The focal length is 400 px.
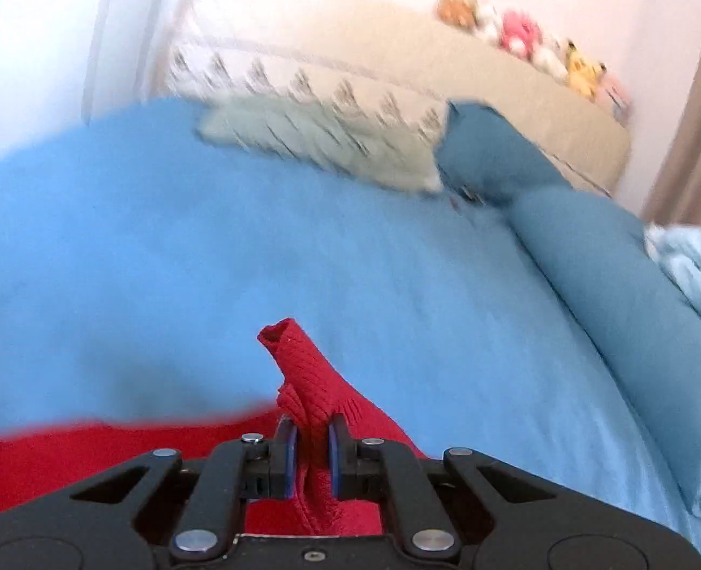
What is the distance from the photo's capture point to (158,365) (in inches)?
12.55

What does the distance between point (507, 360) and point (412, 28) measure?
1221mm

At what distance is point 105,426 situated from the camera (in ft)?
0.796

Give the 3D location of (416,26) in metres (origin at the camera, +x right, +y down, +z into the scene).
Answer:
(0.252, -0.923, 1.205)

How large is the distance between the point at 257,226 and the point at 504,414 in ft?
1.429

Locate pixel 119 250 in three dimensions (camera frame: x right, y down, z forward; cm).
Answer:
(-27.8, -4.9, 43.4)

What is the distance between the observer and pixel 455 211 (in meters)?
1.063

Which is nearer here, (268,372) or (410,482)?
(410,482)

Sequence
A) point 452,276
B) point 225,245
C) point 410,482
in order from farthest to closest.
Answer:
1. point 452,276
2. point 225,245
3. point 410,482

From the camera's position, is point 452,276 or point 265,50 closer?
point 452,276

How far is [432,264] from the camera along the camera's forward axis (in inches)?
27.55

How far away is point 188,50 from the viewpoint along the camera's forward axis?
1183 millimetres

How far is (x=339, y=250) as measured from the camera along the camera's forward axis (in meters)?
0.629

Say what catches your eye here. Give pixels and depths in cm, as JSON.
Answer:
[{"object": "bedspread", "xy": [284, 229], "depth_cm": 62.7}]

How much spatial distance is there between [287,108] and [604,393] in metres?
0.990

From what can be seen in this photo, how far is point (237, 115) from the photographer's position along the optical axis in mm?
970

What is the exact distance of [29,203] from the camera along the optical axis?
1.465 feet

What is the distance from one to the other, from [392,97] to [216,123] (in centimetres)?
64.4
